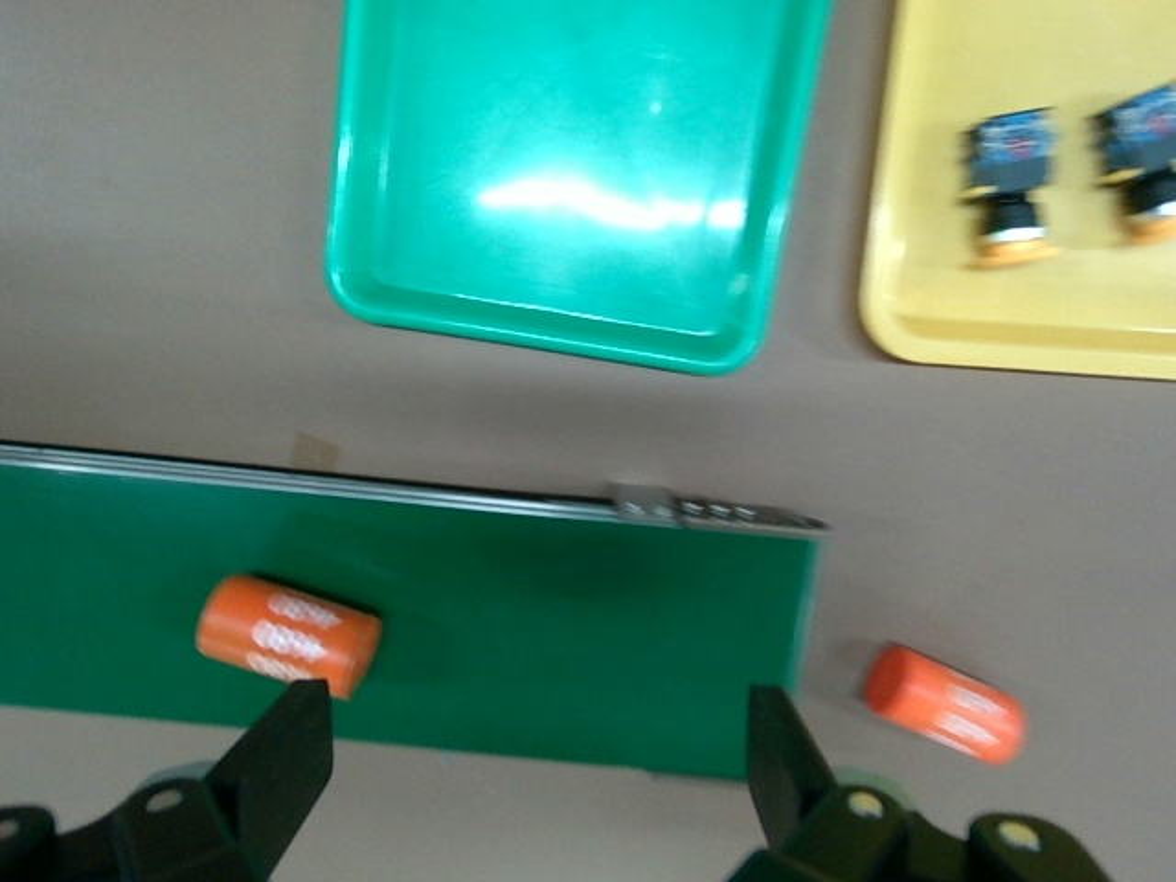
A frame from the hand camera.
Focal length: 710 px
Q1. So how long's the orange cylinder at (260, 625)?
A1. 3.6 in

Q2. More than 4 in wide: is that true of the orange cylinder at (260, 625)? (Y/N)
A2. N

Q3. I want to know how far the green tray at (565, 173) is from the camera.
A3. 16.1 in

Q4. What's the depth of the orange cylinder at (260, 625) in this frame?
A4. 14.7 in

